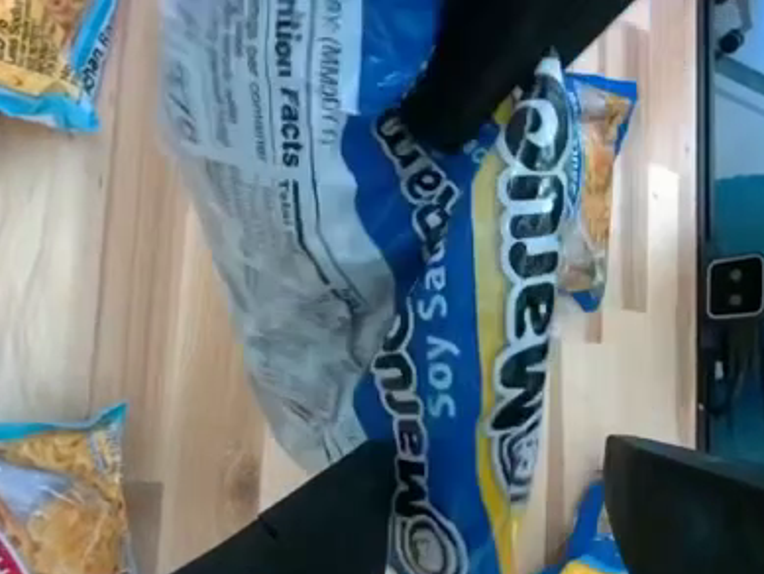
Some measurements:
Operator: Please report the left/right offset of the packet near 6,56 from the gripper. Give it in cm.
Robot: Estimate: 17.0cm left.
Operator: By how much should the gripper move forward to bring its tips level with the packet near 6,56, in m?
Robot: 0.160m along the approach axis.
